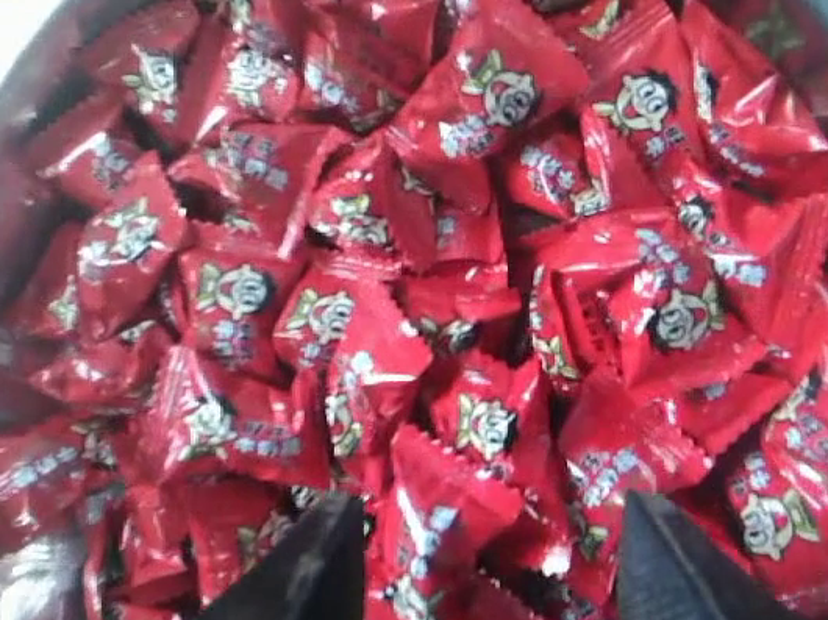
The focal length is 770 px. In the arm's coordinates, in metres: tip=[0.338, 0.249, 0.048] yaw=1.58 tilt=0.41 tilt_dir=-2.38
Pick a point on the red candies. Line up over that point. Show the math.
Red candies: at (467, 313)
Spot straight below the gripper: (533, 502)
Offset right in the picture ≈ -0.019 m
Offset up in the picture ≈ 0.036 m
Picture right, in the arm's axes = (cos(yaw), sin(yaw)) = (cos(1.58), sin(1.58)) = (-0.009, 1.000)
Picture up, in the arm's axes = (-sin(yaw), cos(yaw)) = (-1.000, -0.009)
Move = offset right · picture right + offset up · picture up = -0.019 · (-0.009, 1.000) + 0.036 · (-1.000, -0.009) = (-0.036, -0.019) m
New position = tip + move = (0.338, 0.249) + (-0.036, -0.019) = (0.302, 0.230) m
Distance to move = √((-0.036)² + (-0.019)²) = 0.041 m
Lined up before moving (within 0.02 m)? 0.041 ≥ 0.02, so no
